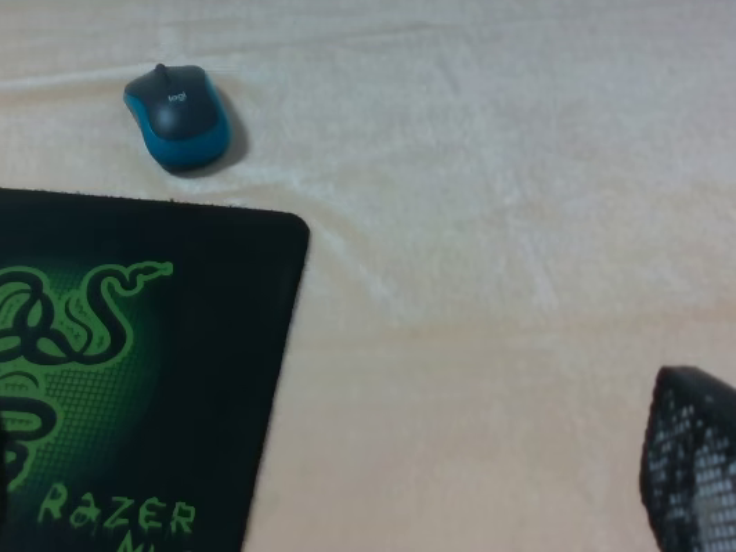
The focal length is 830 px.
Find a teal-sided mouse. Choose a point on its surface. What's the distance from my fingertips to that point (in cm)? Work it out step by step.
Where the fingertips would meet: at (323, 439), depth ≈ 12.0 cm
Teal-sided mouse: at (177, 116), depth ≈ 50.7 cm
Forward = object depth − fingertip depth = 50.7 − 12.0 = 38.7 cm
Right of the fingertips ≈ -7.3 cm
Down from the fingertips ≈ -9.7 cm
Straight-line distance = √(forward² + right² + down²) = √(38.7² + (-7.3)² + (-9.7)²) = 40.6 cm
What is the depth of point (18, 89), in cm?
58.9
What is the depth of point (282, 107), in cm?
56.2
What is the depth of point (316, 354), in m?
0.433
